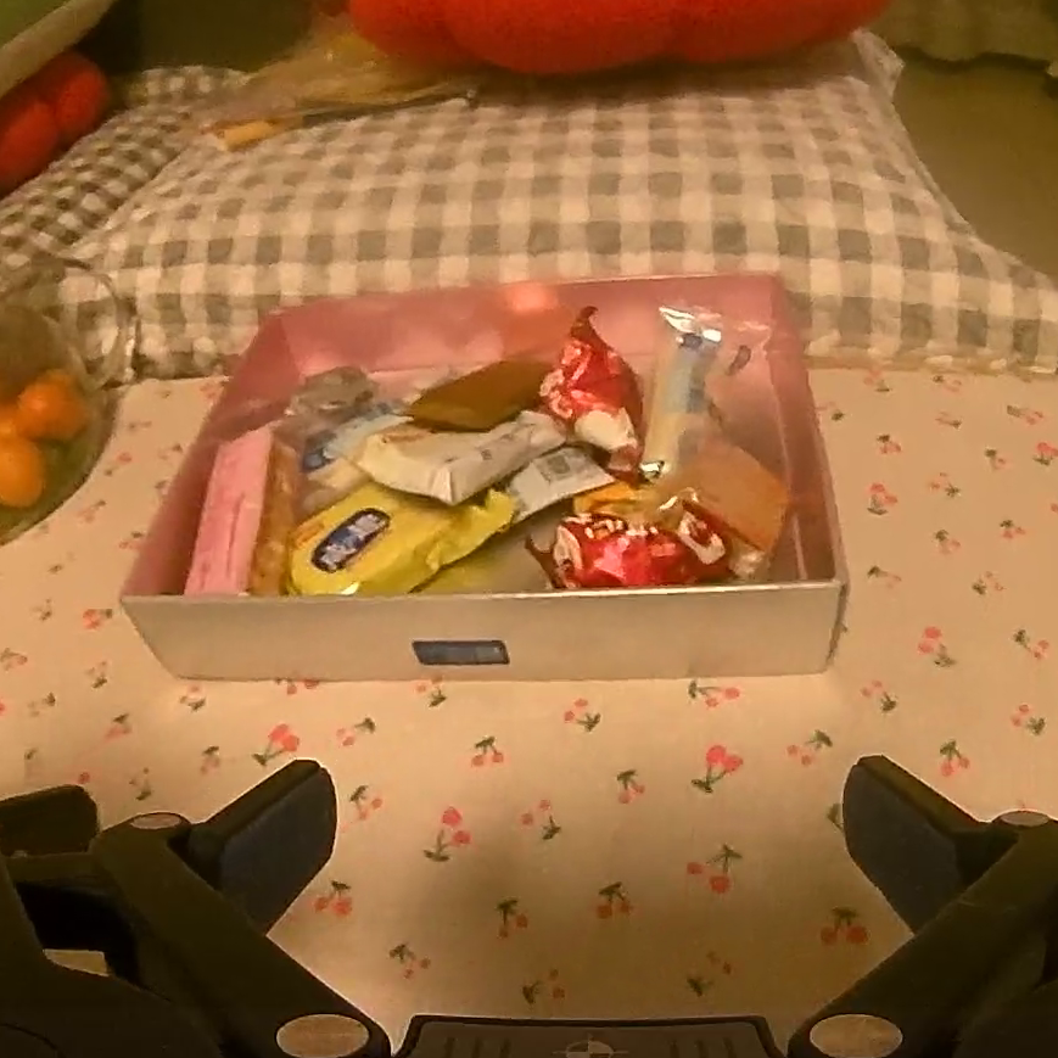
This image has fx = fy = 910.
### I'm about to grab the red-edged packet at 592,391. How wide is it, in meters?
Approx. 0.034 meters.

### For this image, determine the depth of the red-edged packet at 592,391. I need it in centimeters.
Approx. 34.9 centimeters.

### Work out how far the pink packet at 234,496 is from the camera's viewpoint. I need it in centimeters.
Approx. 33.1 centimeters.

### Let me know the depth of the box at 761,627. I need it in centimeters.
Approx. 28.6 centimeters.

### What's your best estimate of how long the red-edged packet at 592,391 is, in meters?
Approx. 0.055 meters.

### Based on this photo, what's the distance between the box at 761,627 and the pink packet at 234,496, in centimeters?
Approx. 20.2 centimeters.

